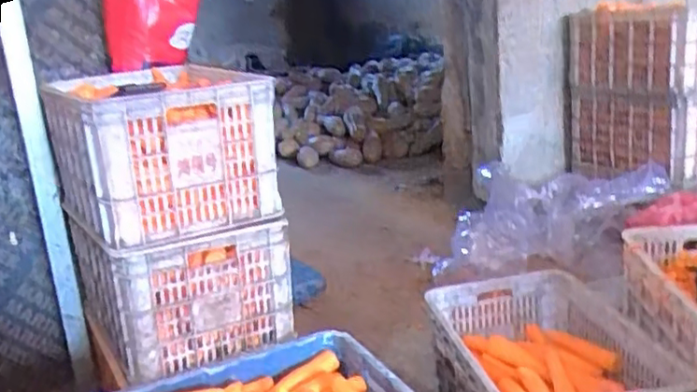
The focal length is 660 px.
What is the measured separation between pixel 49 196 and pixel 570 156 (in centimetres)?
192.2

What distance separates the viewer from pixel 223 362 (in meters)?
1.296

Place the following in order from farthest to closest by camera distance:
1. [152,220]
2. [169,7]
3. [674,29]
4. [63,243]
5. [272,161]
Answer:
[674,29] > [169,7] > [63,243] > [272,161] > [152,220]

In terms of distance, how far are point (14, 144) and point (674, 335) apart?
1629 millimetres

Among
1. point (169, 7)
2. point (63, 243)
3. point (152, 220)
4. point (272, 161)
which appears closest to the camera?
point (152, 220)

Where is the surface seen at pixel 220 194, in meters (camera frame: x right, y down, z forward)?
(-0.248, -0.003, 1.277)

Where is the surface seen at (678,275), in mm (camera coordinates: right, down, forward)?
(801, 194, 1593)

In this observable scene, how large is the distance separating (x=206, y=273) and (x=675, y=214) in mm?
1459

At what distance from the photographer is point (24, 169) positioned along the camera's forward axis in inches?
65.58

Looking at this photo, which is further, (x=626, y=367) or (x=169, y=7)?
(x=169, y=7)

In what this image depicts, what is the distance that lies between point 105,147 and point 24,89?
1.806ft

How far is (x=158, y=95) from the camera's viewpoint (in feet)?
3.929

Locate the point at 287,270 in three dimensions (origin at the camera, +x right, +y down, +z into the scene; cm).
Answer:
(-12.6, 15.3, 135.2)

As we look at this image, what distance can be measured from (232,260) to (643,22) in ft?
5.367

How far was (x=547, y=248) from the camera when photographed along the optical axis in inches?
87.93

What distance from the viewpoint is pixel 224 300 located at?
1.293 meters

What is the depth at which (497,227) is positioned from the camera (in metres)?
2.114

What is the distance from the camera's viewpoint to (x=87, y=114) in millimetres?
1173

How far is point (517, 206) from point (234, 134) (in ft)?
3.610

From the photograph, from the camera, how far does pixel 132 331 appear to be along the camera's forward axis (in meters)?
1.215

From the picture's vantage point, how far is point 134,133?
1.177m

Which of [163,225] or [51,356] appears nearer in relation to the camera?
[163,225]

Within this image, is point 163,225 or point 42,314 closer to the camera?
point 163,225
